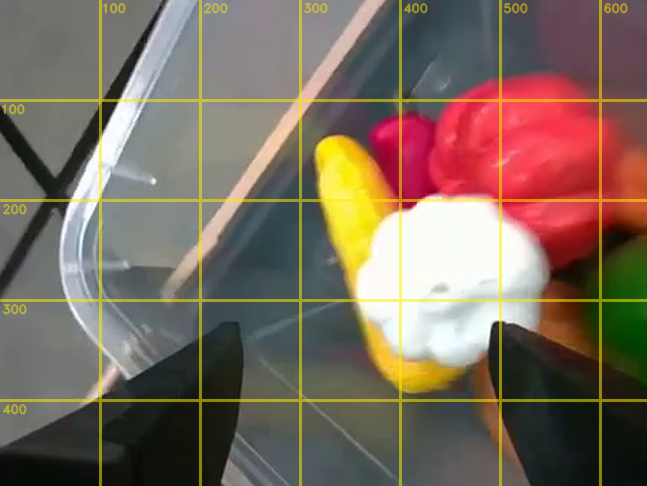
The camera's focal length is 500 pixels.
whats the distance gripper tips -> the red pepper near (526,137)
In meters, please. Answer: 0.126 metres
